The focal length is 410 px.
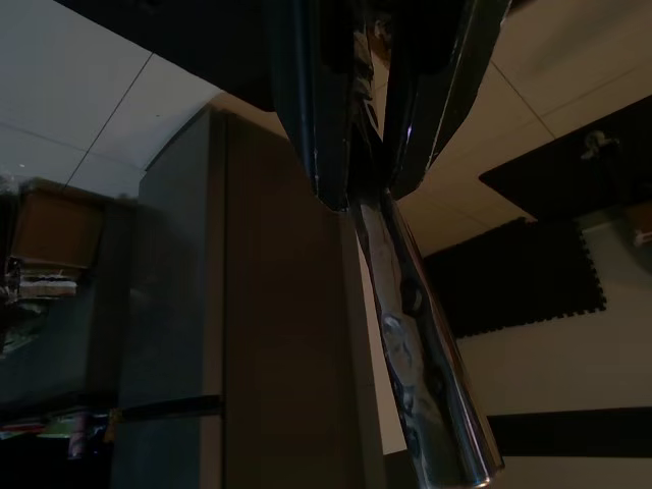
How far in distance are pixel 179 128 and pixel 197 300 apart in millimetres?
477

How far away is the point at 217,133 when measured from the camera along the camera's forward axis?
1037mm

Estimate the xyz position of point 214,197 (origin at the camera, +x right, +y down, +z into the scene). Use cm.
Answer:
(-26.1, -13.5, 97.7)

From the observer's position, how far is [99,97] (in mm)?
921

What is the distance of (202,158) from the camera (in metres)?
1.019

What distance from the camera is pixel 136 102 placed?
95.8 cm

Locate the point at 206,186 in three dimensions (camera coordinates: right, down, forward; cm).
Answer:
(-28.1, -16.0, 97.6)

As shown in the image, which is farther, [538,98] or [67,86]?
[538,98]

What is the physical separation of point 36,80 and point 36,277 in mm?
543

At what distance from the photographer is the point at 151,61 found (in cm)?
87.5

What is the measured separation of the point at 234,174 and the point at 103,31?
1.312ft

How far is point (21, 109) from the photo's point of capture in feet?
3.028

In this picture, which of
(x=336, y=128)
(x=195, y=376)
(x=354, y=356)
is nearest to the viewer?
(x=336, y=128)

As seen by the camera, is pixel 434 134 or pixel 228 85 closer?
pixel 434 134

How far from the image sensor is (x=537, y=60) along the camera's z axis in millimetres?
1015

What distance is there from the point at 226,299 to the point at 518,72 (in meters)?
0.948

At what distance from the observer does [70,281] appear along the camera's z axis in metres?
1.206

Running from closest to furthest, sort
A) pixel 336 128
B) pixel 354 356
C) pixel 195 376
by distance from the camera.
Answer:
pixel 336 128
pixel 195 376
pixel 354 356

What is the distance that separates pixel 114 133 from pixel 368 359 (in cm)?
88.9

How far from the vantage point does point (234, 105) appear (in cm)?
106.3

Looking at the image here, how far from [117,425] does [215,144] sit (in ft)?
2.485

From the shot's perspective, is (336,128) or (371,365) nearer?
(336,128)

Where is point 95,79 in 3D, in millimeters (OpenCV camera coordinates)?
(-498, -381, 880)
